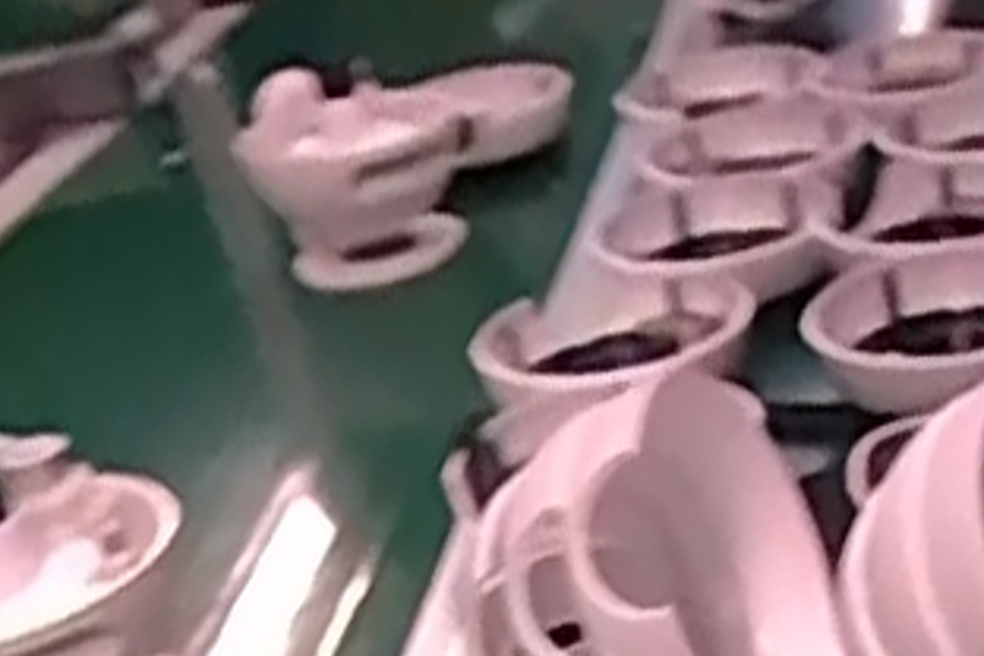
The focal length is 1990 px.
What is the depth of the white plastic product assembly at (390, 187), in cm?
113.5
